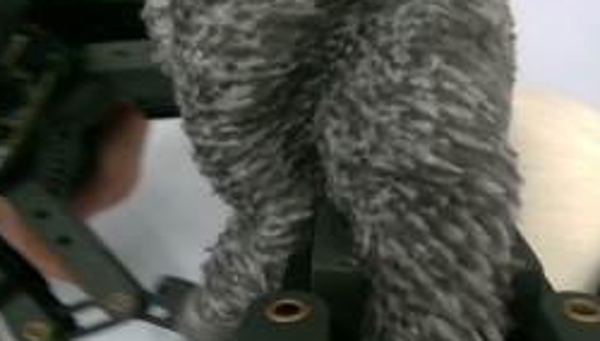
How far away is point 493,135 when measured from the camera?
75mm

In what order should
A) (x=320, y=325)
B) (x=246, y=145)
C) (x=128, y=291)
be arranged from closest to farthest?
1. (x=320, y=325)
2. (x=246, y=145)
3. (x=128, y=291)

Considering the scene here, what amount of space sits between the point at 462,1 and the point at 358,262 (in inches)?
1.66

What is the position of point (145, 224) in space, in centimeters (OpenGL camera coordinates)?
(-8.7, -3.1, -31.0)

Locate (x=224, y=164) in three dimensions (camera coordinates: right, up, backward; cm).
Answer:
(-1.3, 0.1, -9.6)

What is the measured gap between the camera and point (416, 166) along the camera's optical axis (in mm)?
75

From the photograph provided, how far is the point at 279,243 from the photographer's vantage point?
103 millimetres

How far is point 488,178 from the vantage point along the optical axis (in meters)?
0.073

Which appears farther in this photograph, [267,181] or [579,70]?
[579,70]

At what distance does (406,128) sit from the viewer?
7.6 centimetres

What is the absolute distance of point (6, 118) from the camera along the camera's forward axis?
17.8 centimetres

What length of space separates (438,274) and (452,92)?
0.026m

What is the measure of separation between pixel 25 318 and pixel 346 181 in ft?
0.453

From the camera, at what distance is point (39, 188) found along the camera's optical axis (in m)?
0.176

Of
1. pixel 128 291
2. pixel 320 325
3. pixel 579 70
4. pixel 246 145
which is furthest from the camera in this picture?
pixel 579 70

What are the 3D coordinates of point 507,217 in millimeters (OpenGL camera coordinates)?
(31, -7, -74)

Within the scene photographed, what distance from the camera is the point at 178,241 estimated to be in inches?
11.59

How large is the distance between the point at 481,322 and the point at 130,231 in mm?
272

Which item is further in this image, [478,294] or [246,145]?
[246,145]

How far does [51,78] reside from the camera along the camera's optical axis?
18.5cm

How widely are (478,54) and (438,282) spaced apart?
3.5cm
